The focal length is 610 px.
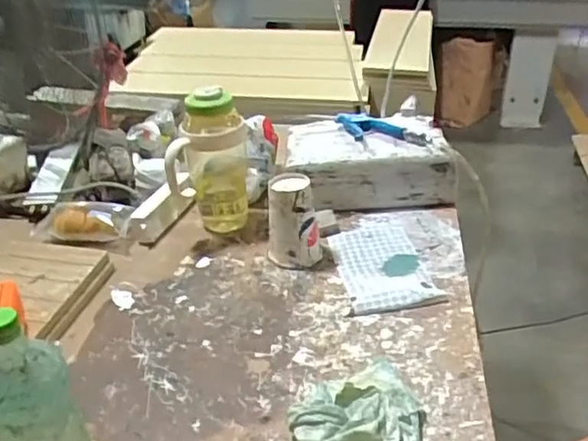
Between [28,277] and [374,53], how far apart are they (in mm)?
2076

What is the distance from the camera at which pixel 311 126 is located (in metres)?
1.25

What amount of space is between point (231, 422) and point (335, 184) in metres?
0.50

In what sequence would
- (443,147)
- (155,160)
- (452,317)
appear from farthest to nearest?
(155,160) → (443,147) → (452,317)

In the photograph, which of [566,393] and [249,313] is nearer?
[249,313]

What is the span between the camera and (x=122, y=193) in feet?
3.81

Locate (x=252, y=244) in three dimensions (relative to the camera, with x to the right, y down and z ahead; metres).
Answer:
(-0.071, 0.041, 1.049)

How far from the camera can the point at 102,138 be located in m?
1.46

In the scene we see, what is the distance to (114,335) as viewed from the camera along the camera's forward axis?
850 mm

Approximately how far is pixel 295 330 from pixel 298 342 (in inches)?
1.08

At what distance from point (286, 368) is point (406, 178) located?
1.462 feet

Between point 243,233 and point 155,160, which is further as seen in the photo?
point 155,160

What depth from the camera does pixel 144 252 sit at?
105.8 centimetres

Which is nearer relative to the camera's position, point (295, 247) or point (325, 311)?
point (325, 311)

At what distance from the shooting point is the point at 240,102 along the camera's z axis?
7.230 ft

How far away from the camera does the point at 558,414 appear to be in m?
2.17

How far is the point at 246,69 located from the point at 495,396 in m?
1.51

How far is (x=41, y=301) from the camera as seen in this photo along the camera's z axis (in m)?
0.88

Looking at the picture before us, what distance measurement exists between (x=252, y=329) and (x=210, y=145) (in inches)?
13.41

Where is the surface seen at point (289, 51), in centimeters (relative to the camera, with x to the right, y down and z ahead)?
(-1.9, -77.5, 282.0)

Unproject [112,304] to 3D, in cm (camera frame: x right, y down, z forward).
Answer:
(-27.2, 12.6, 92.0)

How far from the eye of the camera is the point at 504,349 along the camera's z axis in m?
2.10

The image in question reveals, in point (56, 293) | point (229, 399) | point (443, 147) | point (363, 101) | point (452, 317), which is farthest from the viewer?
point (363, 101)
